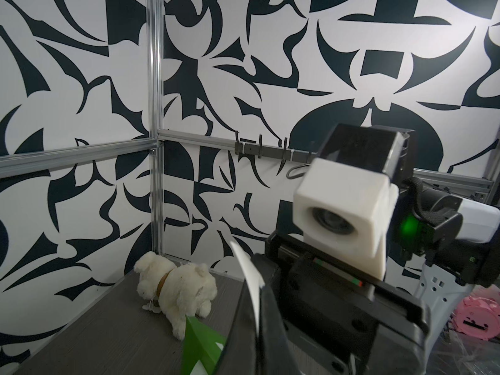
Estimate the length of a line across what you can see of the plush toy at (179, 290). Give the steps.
Real size ≈ 24.6 cm
Edges: (141, 257), (207, 315)
Size in the image = √((207 - 141)² + (315 - 257)²) = 88 px
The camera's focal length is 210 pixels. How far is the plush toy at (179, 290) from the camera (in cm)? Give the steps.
Distance from the camera = focal length · real size / size in the image = 210 · 24.6 / 88 = 58.7 cm
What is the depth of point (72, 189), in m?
0.538
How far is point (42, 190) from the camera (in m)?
0.474
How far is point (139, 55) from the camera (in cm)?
65.9
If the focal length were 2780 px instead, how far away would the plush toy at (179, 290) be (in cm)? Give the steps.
Distance from the camera = focal length · real size / size in the image = 2780 · 24.6 / 88 = 777.1 cm
